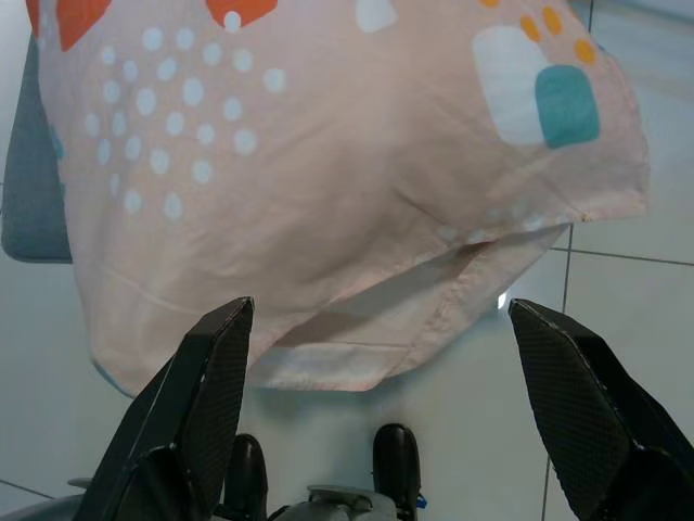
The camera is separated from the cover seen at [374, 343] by 40 centimeters.
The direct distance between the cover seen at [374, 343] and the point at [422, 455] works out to 41 centimeters.
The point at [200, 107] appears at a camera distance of 27 centimeters.
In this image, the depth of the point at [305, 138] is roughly 26 centimeters.
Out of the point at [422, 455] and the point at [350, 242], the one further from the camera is the point at [422, 455].
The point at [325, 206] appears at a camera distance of 27 centimeters.
